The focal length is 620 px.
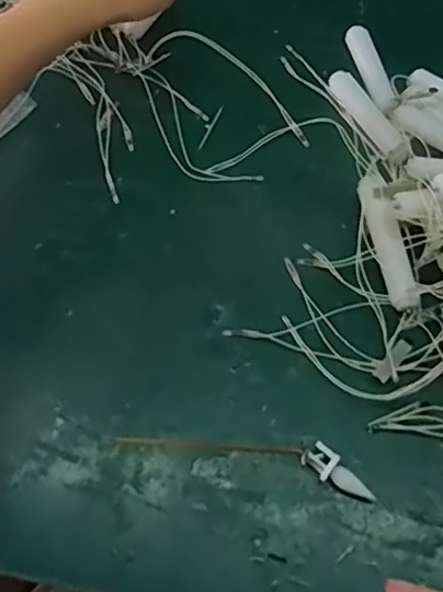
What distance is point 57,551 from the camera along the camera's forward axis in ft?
1.137

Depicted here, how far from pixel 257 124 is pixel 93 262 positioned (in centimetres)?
15.9

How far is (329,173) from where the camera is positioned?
1.422ft

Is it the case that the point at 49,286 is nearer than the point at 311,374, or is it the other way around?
the point at 311,374

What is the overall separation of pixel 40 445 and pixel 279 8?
0.396 meters

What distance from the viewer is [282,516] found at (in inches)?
13.38

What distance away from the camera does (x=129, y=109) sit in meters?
0.478

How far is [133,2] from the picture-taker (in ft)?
1.332

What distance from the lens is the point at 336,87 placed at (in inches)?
17.97

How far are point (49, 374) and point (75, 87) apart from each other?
0.238 meters

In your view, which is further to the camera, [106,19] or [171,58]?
[171,58]

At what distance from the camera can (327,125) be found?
0.450 m

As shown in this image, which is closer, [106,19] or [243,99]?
[106,19]

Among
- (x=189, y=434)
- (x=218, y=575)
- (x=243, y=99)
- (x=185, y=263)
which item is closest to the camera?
(x=218, y=575)

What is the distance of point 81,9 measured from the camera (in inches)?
14.74

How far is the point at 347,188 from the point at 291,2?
0.702ft

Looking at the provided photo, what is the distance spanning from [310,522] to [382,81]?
1.014 ft

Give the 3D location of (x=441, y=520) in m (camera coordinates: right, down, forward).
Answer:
(0.112, 0.110, 0.330)

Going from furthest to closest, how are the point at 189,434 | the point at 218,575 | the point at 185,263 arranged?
the point at 185,263
the point at 189,434
the point at 218,575

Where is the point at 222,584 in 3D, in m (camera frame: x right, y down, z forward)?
(0.002, 0.136, 0.332)

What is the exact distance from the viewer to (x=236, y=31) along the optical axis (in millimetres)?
502

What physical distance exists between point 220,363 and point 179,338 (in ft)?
0.101

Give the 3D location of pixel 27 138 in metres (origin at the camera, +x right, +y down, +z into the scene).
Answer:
(-0.149, -0.123, 0.477)
